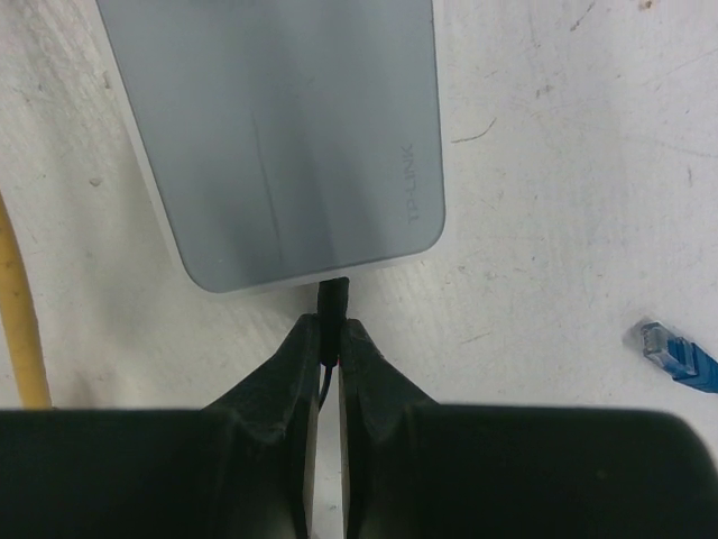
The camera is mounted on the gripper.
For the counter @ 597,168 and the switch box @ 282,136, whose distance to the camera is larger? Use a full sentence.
Ranking the counter @ 597,168 and the switch box @ 282,136 by depth, the farther comes out as the counter.

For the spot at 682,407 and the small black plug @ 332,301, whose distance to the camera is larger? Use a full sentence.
Ranking the spot at 682,407 and the small black plug @ 332,301 by depth, the farther comes out as the spot at 682,407.

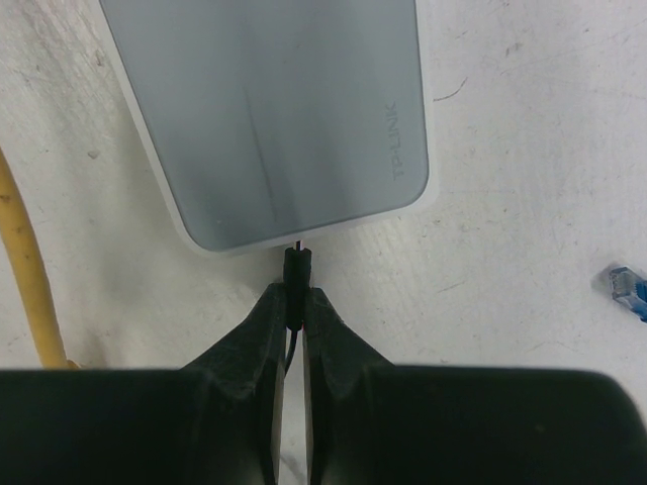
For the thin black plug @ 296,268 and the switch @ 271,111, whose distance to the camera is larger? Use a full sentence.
Ranking the thin black plug @ 296,268 and the switch @ 271,111 by depth, the farther comes out as the thin black plug.

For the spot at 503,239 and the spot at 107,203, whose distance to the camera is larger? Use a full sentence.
Ranking the spot at 503,239 and the spot at 107,203 by depth, the farther comes out as the spot at 503,239.

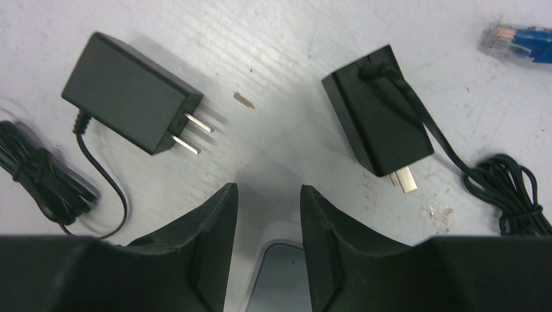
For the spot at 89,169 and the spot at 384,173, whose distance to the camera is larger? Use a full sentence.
Ranking the spot at 89,169 and the spot at 384,173 by depth, the farther comes out as the spot at 89,169.

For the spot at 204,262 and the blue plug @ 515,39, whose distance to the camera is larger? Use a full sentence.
Ranking the spot at 204,262 and the blue plug @ 515,39 by depth, the farther comes out as the blue plug @ 515,39.

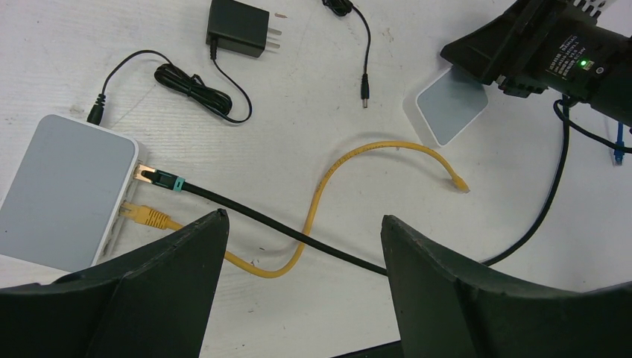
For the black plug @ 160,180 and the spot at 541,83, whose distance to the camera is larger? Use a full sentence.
Ranking the black plug @ 160,180 and the spot at 541,83 by depth, the farther comes out as the spot at 541,83.

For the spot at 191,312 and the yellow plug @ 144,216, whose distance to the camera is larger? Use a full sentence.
Ranking the spot at 191,312 and the yellow plug @ 144,216 by depth, the farther comes out as the yellow plug @ 144,216.

